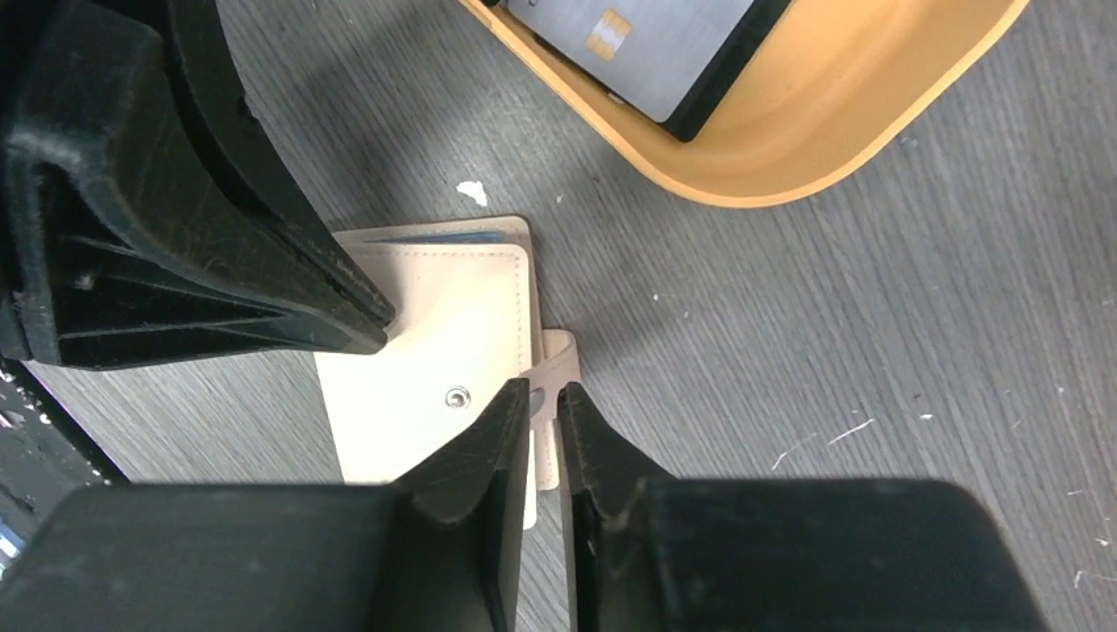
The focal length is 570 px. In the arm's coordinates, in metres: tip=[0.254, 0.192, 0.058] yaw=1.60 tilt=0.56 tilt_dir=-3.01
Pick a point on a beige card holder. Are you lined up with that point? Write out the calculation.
Beige card holder: pixel (405, 395)
Spot straight below the gripper: (551, 334)
Error right in the image ≈ -0.049 m
Error up in the image ≈ -0.020 m
Image right, in the arm's axes = (cos(yaw), sin(yaw)) = (cos(1.60), sin(1.60)) = (-0.029, 1.000)
Image up, in the arm's axes = (-sin(yaw), cos(yaw)) = (-1.000, -0.029)
Move = error right × image right + error up × image up = -0.049 × (-0.029, 1.000) + (-0.020) × (-1.000, -0.029) = (0.021, -0.048) m
Goal = tip + move = (0.254, 0.192) + (0.021, -0.048) = (0.275, 0.144) m
Distance to move = √(0.021² + (-0.048)²) = 0.052 m
Lined up (within 0.02 m)? 0.052 ≥ 0.02, so no
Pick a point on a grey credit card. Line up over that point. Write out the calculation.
Grey credit card: pixel (664, 49)
Spot straight below the gripper: (551, 334)
Error right in the image ≈ 0.032 m
Error up in the image ≈ 0.086 m
Image right, in the arm's axes = (cos(yaw), sin(yaw)) = (cos(1.60), sin(1.60)) = (-0.029, 1.000)
Image up, in the arm's axes = (-sin(yaw), cos(yaw)) = (-1.000, -0.029)
Move = error right × image right + error up × image up = 0.032 × (-0.029, 1.000) + 0.086 × (-1.000, -0.029) = (-0.087, 0.030) m
Goal = tip + move = (0.254, 0.192) + (-0.087, 0.030) = (0.167, 0.222) m
Distance to move = √((-0.087)² + 0.030²) = 0.092 m
Already lined up (within 0.02 m)? 0.092 ≥ 0.02, so no
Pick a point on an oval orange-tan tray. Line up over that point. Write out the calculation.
Oval orange-tan tray: pixel (855, 62)
Spot straight below the gripper: (551, 334)
Error right in the image ≈ 0.083 m
Error up in the image ≈ 0.083 m
Image right, in the arm's axes = (cos(yaw), sin(yaw)) = (cos(1.60), sin(1.60)) = (-0.029, 1.000)
Image up, in the arm's axes = (-sin(yaw), cos(yaw)) = (-1.000, -0.029)
Move = error right × image right + error up × image up = 0.083 × (-0.029, 1.000) + 0.083 × (-1.000, -0.029) = (-0.085, 0.081) m
Goal = tip + move = (0.254, 0.192) + (-0.085, 0.081) = (0.169, 0.273) m
Distance to move = √((-0.085)² + 0.081²) = 0.117 m
Already lined up (within 0.02 m)? 0.117 ≥ 0.02, so no
